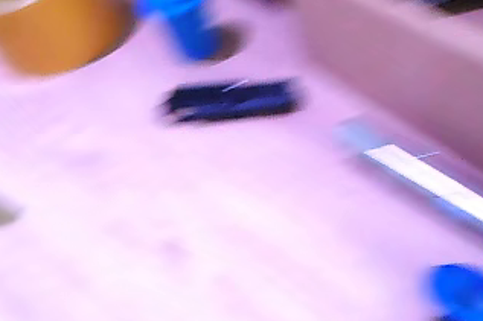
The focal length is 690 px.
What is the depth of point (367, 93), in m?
0.327
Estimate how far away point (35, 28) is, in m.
0.396
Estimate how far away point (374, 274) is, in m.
0.273
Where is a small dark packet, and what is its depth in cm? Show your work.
Position in the image: (239, 99)
Opposite edges: (163, 106), (294, 94)
Span in pixels = √((294 - 163)² + (106 - 94)²) = 132 px
Actual span ≈ 6.9 cm
Depth = focal length × actual span / span in pixels = 690 × 6.9 / 132 = 36.1 cm
